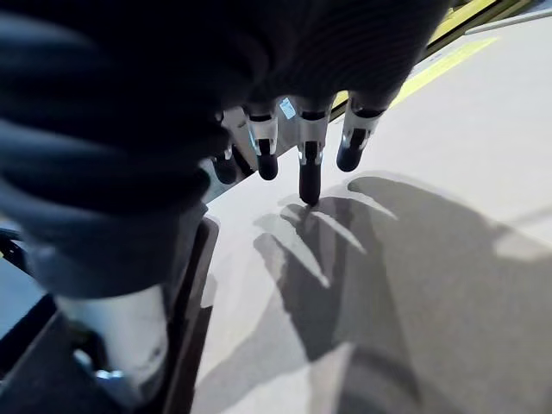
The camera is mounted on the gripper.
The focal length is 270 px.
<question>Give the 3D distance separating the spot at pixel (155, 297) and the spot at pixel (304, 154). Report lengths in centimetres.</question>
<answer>9.9 centimetres</answer>
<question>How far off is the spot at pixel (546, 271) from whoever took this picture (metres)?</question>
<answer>0.067 metres</answer>
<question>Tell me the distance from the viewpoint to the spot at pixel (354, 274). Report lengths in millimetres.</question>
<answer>101 millimetres</answer>
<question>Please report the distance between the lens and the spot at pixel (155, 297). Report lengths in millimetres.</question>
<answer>69 millimetres</answer>
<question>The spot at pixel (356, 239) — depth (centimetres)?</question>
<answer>11.5 centimetres</answer>
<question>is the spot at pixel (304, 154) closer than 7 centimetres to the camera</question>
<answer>no</answer>
